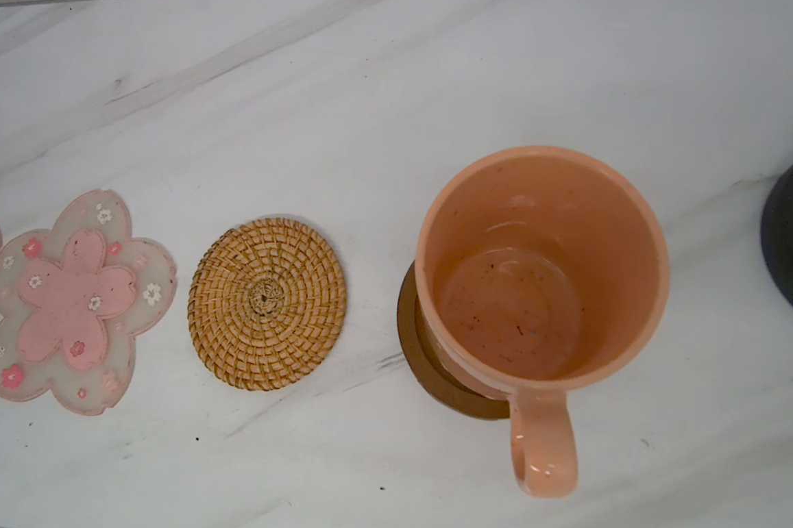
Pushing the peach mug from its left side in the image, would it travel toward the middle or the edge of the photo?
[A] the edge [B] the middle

[A] the edge

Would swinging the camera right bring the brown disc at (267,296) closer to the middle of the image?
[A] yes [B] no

[B] no

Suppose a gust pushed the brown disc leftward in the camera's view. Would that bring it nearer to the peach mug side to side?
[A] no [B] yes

[A] no

